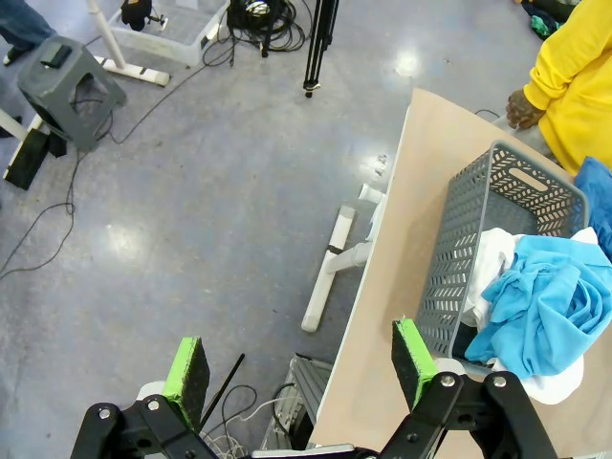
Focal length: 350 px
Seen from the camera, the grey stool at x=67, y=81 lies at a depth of 3.2 feet.
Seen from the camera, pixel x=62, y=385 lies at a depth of 3.7 feet.
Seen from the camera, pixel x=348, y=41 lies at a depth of 5.2 feet.
